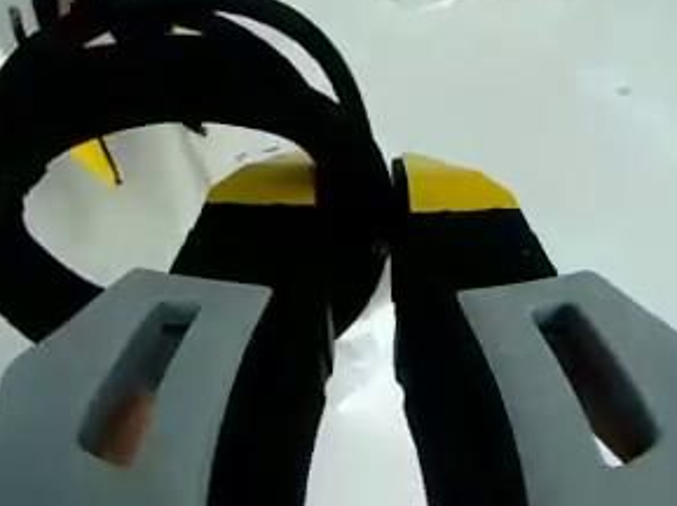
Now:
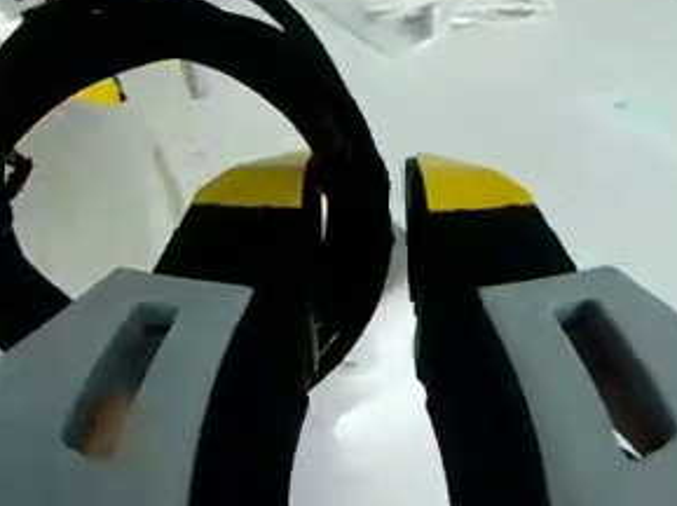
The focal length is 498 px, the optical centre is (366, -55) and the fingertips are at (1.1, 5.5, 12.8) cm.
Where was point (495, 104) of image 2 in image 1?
[506, 74]
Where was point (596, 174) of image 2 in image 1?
[594, 160]
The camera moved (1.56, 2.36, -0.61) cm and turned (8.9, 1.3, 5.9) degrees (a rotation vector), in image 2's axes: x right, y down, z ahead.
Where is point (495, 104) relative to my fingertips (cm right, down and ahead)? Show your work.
Same point in image 1: (506, 74)
Lens distortion: too large to triangulate
Depth ~ 36.8 cm
Right of the camera ~ 10.1 cm
Down from the camera ~ 12.5 cm
Offset = (right, down, depth) - fingertips = (10.1, 12.5, 36.8) - (1.1, 5.5, 12.8) = (9.0, 7.0, 24.0) cm
Would the fingertips close on that exact spot? no
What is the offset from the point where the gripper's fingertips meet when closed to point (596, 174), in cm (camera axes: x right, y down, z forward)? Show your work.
Same point in image 1: (594, 160)
Lens distortion: too large to triangulate
Depth ~ 27.2 cm
Right of the camera ~ 14.8 cm
Down from the camera ~ 14.8 cm
Offset = (right, down, depth) - fingertips = (14.8, 14.8, 27.2) - (1.1, 5.5, 12.8) = (13.7, 9.3, 14.4) cm
Would the fingertips close on that exact spot? no
